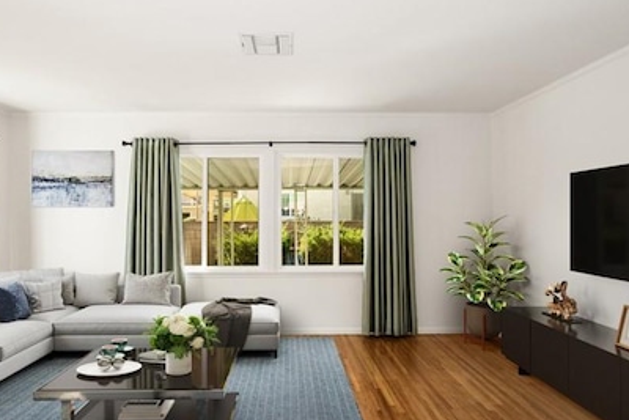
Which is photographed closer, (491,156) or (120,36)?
(120,36)

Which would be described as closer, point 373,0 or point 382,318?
point 373,0

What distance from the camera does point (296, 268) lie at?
6181 mm

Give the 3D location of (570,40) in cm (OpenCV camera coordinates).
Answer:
(178, -119, 368)

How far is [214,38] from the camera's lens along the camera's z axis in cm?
352

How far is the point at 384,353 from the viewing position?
528 cm

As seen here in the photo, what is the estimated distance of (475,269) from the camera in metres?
6.12

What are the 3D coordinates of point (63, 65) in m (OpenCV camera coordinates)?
(-2.04, -1.18, 4.10)

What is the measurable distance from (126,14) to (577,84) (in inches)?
145

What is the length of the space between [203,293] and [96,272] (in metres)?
1.27

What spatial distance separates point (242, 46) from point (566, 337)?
3.14 meters

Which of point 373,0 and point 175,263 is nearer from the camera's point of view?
point 373,0

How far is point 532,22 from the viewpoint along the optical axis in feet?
11.0

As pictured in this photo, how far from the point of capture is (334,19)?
3209mm

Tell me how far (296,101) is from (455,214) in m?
2.37

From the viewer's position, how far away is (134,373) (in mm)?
3206

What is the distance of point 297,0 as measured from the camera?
2920 mm

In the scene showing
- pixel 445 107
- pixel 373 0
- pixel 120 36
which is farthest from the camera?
pixel 445 107

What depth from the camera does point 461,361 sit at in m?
4.98

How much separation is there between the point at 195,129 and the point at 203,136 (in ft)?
0.39

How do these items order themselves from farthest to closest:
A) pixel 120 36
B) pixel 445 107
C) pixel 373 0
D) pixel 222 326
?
1. pixel 445 107
2. pixel 222 326
3. pixel 120 36
4. pixel 373 0

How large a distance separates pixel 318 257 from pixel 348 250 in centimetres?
37

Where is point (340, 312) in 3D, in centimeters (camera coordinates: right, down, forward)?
(30, 123, 617)
